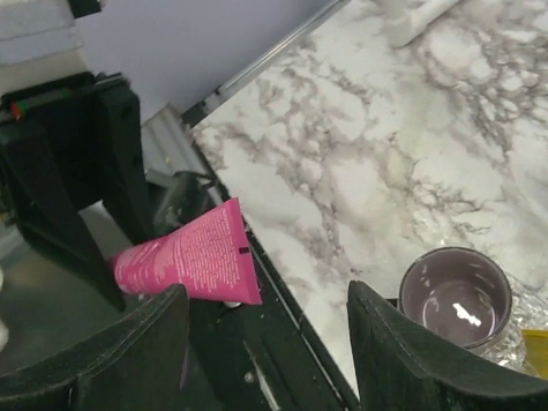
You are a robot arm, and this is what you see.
Prompt: How far off is point 530,193 from whoever took this picture (cm)? Return JSON.
Response: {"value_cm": 46.9}

Prompt: Looking at this photo, what's the depth of point 127,204 (cm)? Return JSON.
Response: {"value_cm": 28.0}

Prompt: Which one is more in the foreground, point 518,284 or point 375,105? Return JSON.
Response: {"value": "point 518,284"}

Prompt: Does the camera see point 51,345 at a greater distance than point 335,383? Return JSON.
Response: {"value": true}

Prompt: Judging from the image, how far is point 375,105 from point 51,345 (cm)? Return JSON.
Response: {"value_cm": 57.2}

Prompt: Please report the distance between the lens and point 166,62. In cm, please. Return JSON.
Response: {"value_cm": 71.9}

